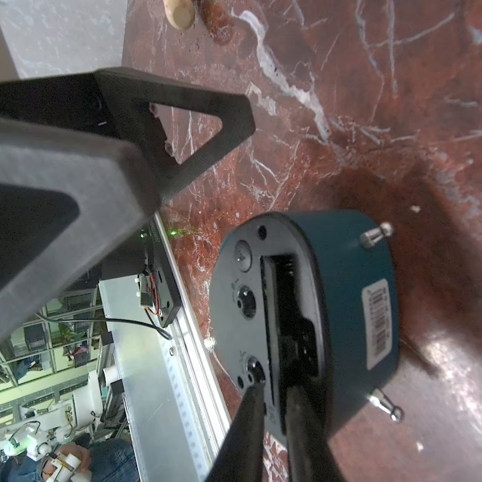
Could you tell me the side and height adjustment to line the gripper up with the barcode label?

3.8 centimeters to the right / 2.1 centimeters up

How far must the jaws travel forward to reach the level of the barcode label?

1.7 centimeters

